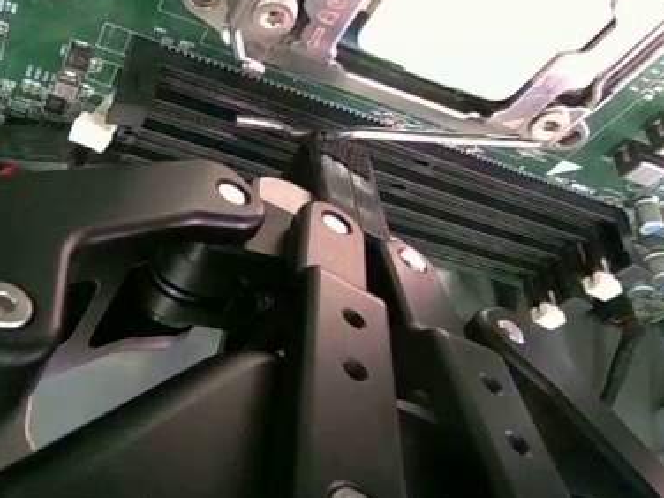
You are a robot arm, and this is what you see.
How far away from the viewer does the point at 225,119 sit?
155 mm.
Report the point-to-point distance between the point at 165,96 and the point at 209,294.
52 mm.
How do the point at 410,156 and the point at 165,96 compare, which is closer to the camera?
The point at 165,96.
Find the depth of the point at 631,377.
239 mm.
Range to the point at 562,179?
184 mm.
